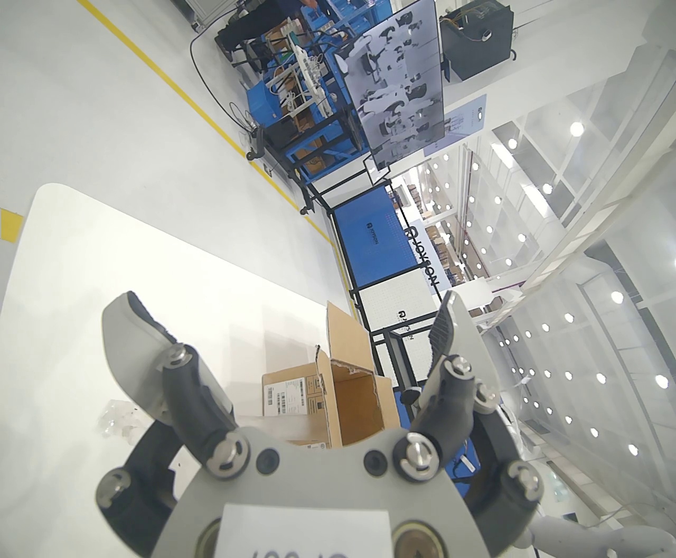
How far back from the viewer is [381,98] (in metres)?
2.284

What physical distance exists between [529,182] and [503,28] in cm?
269.2

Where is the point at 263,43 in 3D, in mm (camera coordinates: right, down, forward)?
(-765, -3089, 3078)

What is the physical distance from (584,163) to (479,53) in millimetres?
2310

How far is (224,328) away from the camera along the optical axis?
486mm

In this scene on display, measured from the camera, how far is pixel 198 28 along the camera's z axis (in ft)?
7.496

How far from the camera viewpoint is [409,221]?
3858mm

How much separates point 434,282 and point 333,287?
1.346m

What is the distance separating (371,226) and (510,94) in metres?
2.443

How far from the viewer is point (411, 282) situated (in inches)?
134.69

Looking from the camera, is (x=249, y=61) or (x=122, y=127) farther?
(x=249, y=61)

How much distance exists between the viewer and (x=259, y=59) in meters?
3.096

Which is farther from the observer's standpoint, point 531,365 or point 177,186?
point 531,365

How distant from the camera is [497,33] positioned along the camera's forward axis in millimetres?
2602

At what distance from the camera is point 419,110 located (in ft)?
8.031

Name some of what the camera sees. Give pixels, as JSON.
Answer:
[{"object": "box", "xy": [338, 401]}, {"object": "crumpled clear plastic scrap", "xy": [118, 422]}]

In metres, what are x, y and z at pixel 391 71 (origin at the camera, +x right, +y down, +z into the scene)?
(0.581, -1.821, 2.084)

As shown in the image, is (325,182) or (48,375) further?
(325,182)
